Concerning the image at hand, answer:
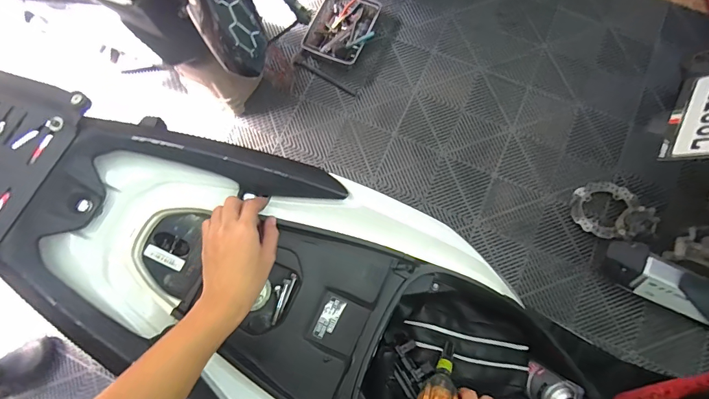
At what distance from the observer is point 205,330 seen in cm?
40.0

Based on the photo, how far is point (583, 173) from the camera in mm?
1422

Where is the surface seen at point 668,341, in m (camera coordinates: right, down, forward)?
(0.982, 0.444, 1.245)

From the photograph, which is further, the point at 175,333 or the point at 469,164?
the point at 469,164

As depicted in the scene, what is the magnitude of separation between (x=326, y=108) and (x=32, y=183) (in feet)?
3.734

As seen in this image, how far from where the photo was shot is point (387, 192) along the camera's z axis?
1415 mm

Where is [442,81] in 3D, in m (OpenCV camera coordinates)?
(0.342, -0.460, 1.516)

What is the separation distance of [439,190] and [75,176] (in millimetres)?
1143

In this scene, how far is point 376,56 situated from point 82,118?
1.252 m

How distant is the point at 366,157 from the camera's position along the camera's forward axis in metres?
1.445

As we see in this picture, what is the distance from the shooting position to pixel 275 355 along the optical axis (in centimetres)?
53.0

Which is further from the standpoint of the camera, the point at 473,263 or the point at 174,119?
the point at 174,119

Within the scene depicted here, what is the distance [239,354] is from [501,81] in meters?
1.389

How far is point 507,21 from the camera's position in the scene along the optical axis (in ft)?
5.092

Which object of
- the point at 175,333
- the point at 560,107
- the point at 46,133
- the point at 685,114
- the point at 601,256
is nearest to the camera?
the point at 175,333

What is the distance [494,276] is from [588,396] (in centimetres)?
23.1

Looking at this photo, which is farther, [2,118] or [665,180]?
[665,180]

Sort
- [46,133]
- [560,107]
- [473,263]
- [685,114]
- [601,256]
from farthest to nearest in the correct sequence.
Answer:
[560,107]
[601,256]
[685,114]
[473,263]
[46,133]

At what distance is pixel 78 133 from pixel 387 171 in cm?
108.1

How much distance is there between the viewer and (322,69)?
1530mm

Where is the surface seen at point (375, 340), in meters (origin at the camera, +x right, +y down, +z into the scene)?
(0.031, 0.206, 0.575)

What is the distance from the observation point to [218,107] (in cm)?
149.7

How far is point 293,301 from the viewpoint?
1.808ft
